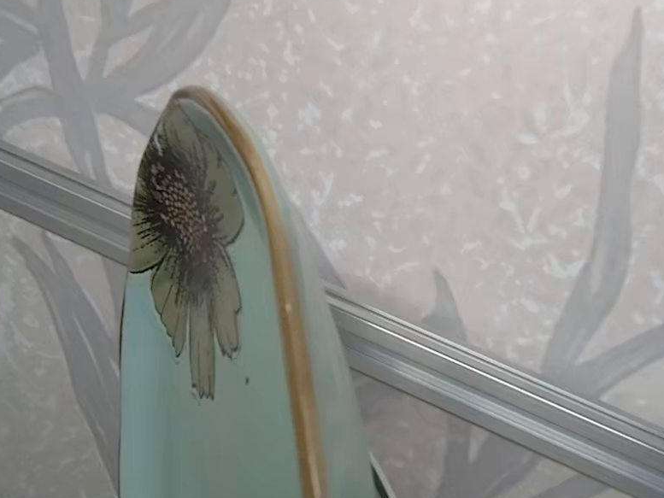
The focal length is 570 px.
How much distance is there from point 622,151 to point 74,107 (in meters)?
0.343

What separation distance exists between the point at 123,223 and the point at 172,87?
86 mm

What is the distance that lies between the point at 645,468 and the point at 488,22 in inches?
9.62

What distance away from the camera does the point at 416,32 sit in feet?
1.063

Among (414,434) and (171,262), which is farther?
(414,434)

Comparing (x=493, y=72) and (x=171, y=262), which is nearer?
(x=171, y=262)

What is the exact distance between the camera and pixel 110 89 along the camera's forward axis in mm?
379

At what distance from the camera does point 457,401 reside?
1.066 ft

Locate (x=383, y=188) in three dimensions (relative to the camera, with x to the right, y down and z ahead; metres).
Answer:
(0.031, -0.035, 0.350)

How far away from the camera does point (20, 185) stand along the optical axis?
0.366 meters

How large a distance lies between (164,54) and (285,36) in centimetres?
8.1

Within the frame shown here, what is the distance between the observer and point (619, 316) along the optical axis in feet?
1.088

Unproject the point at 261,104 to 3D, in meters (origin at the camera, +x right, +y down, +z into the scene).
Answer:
(-0.043, -0.084, 0.356)

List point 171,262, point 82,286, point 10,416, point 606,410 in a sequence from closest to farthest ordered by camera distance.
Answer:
point 171,262 < point 606,410 < point 82,286 < point 10,416

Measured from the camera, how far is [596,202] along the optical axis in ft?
1.052

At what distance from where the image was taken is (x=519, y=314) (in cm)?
34.6

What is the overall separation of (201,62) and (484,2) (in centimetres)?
17.5

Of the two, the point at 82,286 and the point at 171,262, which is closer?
the point at 171,262

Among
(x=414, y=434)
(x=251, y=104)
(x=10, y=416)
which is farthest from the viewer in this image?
(x=10, y=416)

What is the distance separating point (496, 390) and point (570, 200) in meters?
0.109

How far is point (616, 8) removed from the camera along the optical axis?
29.6cm

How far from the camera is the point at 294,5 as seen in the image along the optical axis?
1.108ft

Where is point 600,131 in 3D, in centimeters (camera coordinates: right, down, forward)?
(14.9, -6.2, 31.1)
